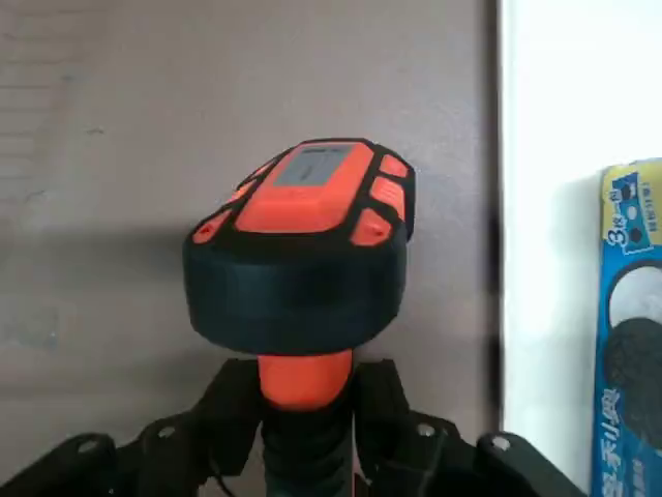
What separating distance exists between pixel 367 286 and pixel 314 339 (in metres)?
0.016

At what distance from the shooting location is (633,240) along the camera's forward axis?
168 millimetres

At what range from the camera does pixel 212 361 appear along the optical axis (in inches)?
8.20

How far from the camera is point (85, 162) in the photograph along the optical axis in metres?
0.201

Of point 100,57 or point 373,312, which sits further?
point 100,57

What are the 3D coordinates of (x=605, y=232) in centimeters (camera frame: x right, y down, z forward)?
(12.5, -0.9, 18.3)

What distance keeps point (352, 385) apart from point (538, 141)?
0.463 ft

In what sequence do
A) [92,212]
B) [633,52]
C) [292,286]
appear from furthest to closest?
[92,212] > [633,52] > [292,286]

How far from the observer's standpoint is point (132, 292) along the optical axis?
207mm

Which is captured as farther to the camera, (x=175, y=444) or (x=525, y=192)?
(x=525, y=192)

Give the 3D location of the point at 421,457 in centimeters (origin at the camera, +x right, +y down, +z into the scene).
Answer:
(2.0, 4.7, 9.1)

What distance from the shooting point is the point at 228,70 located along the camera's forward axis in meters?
0.191

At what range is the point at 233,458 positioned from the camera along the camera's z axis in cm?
10.9

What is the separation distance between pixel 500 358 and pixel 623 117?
125 mm

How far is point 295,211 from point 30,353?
0.205 metres

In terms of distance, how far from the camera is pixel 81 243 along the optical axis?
0.677 feet

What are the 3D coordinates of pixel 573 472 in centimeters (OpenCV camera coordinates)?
(12.1, 11.1, 20.0)

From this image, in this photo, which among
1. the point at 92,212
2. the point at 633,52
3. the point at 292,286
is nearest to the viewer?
the point at 292,286

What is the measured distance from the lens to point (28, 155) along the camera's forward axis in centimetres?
20.3

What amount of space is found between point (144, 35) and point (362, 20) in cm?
10.6

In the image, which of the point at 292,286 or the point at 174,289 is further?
the point at 174,289

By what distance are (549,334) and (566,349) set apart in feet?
0.036

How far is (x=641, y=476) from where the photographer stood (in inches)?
6.70
